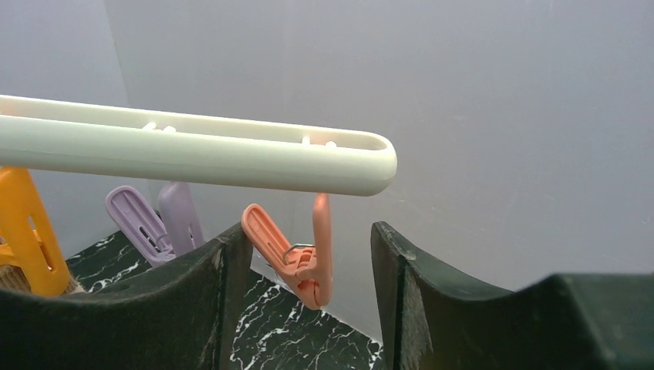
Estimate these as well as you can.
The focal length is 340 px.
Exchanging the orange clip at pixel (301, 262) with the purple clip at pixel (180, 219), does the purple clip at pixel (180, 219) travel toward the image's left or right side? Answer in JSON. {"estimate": "right"}
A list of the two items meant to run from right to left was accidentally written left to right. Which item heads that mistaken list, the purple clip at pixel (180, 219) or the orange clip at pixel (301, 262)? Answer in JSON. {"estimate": "the purple clip"}
